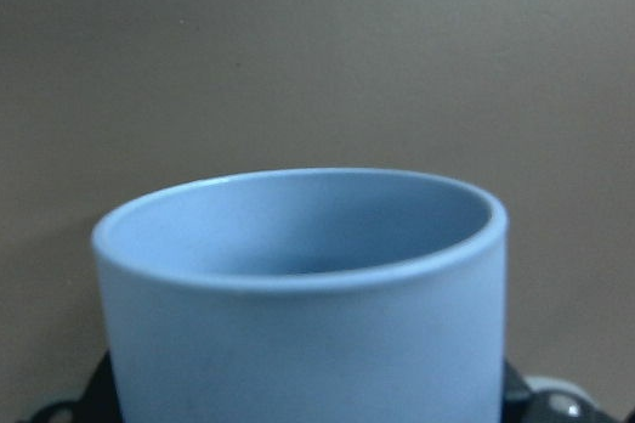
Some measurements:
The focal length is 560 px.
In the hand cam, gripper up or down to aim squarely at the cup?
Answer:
up
